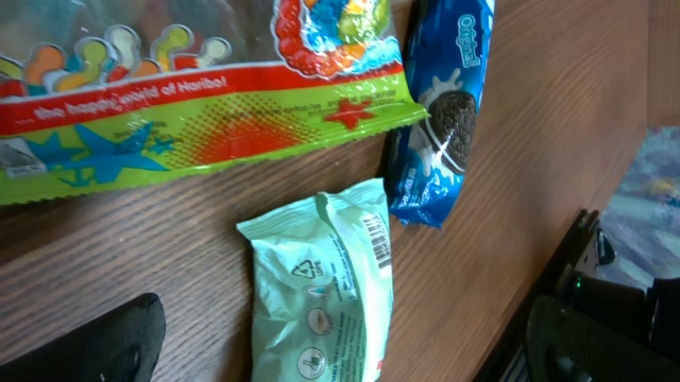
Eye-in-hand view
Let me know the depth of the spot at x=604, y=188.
The camera is 53.7 cm from the spot at x=604, y=188.
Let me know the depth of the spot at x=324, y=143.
The camera is 12.8 cm from the spot at x=324, y=143.
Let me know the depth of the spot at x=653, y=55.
The camera is 65.7 cm from the spot at x=653, y=55.
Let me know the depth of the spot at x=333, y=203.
The camera is 15.7 cm from the spot at x=333, y=203.
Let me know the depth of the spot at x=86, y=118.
The camera is 10.1 cm from the spot at x=86, y=118.
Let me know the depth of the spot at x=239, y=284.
The camera is 16.0 cm from the spot at x=239, y=284.
